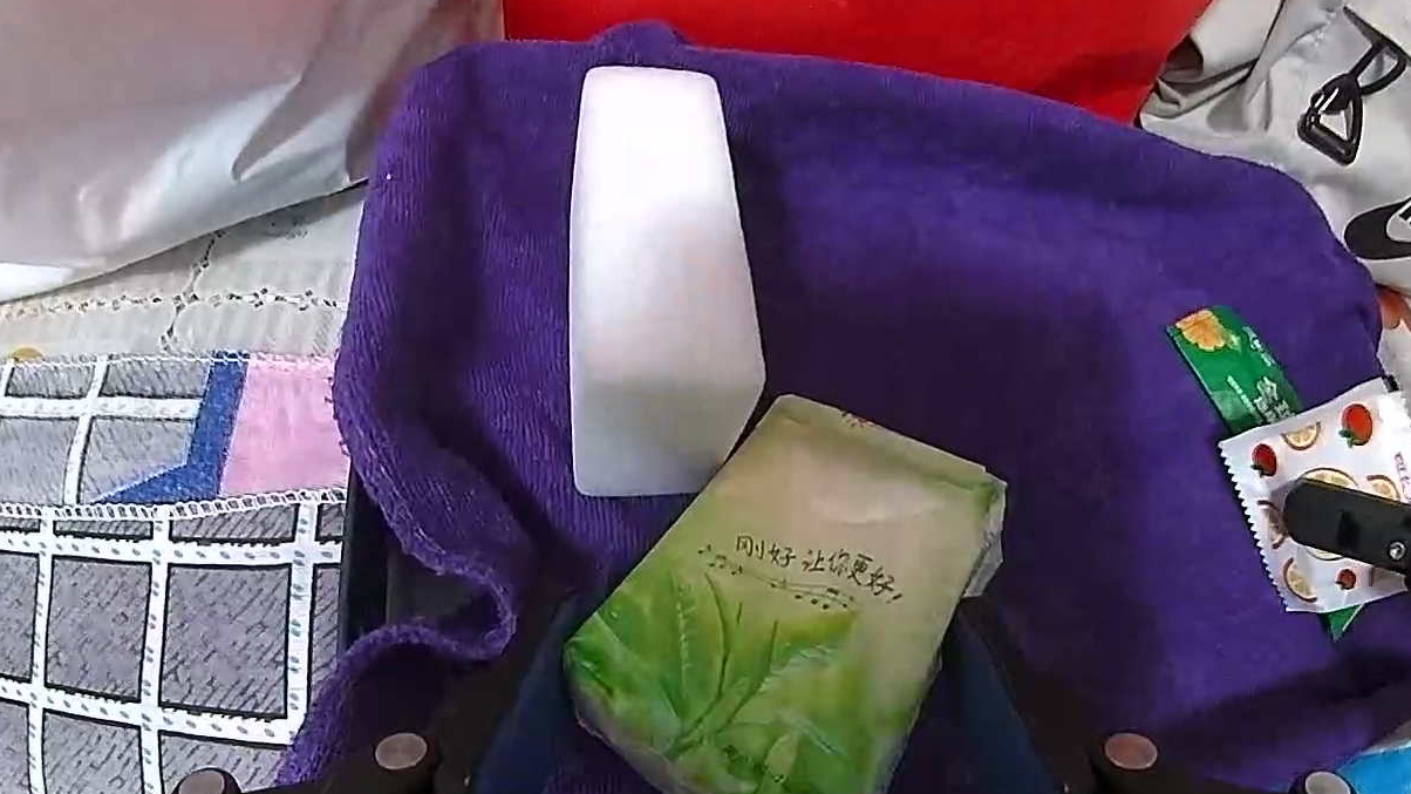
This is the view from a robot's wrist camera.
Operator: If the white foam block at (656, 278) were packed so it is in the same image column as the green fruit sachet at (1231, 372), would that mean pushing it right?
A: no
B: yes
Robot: B
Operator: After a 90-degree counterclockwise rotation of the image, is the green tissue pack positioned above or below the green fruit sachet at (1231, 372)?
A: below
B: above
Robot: A
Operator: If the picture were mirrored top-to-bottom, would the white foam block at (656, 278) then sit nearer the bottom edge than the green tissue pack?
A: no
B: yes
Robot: B
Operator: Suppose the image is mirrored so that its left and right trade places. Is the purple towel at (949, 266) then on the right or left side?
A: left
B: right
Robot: A
